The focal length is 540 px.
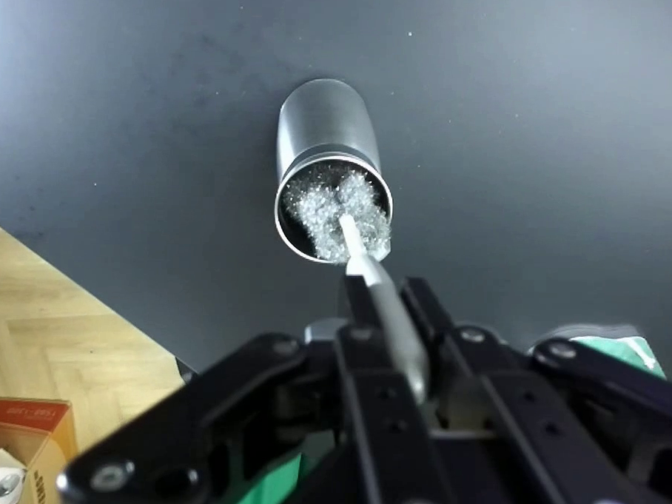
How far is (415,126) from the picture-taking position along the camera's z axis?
601 millimetres

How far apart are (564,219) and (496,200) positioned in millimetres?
83

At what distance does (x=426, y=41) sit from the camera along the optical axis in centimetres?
56.4

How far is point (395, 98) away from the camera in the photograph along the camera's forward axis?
0.587 meters

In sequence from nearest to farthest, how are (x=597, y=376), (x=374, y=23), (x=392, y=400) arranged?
(x=392, y=400), (x=597, y=376), (x=374, y=23)

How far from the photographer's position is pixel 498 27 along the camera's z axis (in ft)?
1.844

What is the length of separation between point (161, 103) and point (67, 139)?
4.71 inches

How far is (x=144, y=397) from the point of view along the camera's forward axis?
5.569ft

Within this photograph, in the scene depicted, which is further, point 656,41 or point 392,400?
point 656,41

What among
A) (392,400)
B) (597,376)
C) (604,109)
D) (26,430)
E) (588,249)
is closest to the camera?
(392,400)

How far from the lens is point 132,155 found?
0.602m

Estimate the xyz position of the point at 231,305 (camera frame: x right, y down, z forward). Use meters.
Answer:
(-0.135, 0.069, 0.688)

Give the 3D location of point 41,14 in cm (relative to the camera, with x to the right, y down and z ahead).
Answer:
(-30.4, -24.6, 53.7)

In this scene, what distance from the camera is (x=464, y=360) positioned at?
12.1 cm

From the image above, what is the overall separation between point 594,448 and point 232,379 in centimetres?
6.3

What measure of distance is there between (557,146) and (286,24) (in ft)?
1.048

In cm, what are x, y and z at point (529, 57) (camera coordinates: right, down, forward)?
(19.6, -19.9, 57.6)

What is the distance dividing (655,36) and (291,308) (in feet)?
1.595

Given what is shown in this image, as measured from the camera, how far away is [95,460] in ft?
0.272

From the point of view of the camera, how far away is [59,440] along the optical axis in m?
1.654

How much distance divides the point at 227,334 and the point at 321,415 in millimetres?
603

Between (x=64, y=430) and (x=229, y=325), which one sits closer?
(x=229, y=325)

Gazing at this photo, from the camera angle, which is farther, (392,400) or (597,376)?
(597,376)
